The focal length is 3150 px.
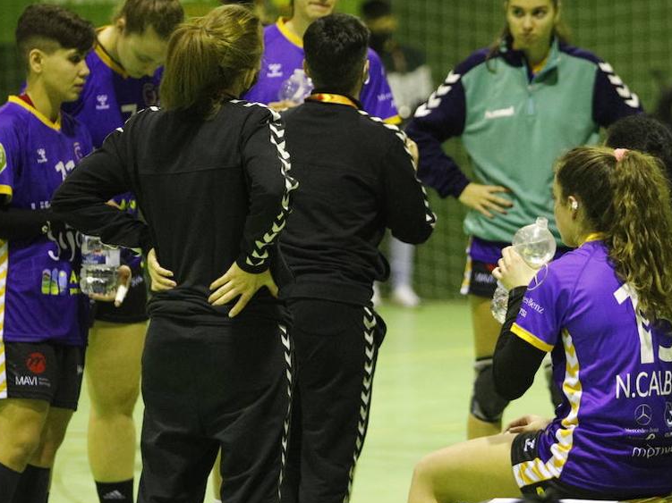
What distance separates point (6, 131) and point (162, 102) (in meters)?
1.39

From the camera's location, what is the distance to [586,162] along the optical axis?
23.2 feet

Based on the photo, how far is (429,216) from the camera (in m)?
8.09

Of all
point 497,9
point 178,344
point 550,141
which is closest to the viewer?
point 178,344

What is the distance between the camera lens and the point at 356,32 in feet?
26.4

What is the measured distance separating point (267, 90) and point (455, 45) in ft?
50.2

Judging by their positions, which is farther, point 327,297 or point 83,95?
point 83,95

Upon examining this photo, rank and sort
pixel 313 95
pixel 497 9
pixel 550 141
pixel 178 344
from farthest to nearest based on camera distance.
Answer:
pixel 497 9 → pixel 550 141 → pixel 313 95 → pixel 178 344

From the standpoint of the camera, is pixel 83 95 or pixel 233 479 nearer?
pixel 233 479

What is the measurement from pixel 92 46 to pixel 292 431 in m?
1.39

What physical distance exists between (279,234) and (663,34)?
16996 mm

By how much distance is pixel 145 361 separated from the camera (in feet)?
23.2

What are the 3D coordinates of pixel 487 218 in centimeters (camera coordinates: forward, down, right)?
(1050, -11, 50)

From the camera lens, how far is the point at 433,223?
321 inches

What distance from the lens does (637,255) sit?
22.7ft

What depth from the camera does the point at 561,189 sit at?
718 cm

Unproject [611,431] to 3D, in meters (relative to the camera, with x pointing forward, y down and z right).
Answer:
(6.94, 0.40, 0.61)

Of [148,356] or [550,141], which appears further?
[550,141]

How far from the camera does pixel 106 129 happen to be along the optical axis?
9.48 meters

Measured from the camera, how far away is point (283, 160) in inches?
271

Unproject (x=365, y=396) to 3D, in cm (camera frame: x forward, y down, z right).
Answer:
(809, 37, 8)

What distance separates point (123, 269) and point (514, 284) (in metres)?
1.61

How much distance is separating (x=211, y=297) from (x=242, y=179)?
277mm
